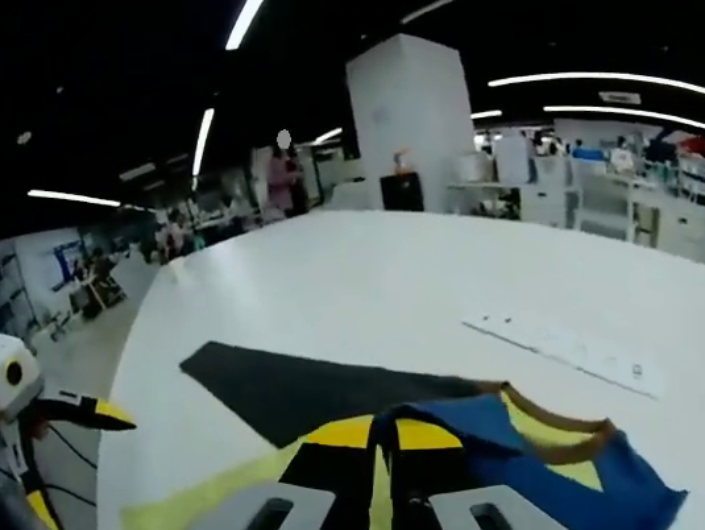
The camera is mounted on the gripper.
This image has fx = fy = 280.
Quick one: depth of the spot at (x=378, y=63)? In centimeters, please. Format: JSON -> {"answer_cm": 256.0}
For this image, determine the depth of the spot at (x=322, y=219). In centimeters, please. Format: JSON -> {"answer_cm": 151.8}
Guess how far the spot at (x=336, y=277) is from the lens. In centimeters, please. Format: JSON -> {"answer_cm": 62.2}
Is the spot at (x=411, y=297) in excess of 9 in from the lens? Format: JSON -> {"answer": true}
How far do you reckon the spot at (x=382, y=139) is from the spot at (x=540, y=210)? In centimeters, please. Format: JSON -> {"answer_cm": 188.2}
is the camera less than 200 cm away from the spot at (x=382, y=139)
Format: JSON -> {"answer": false}
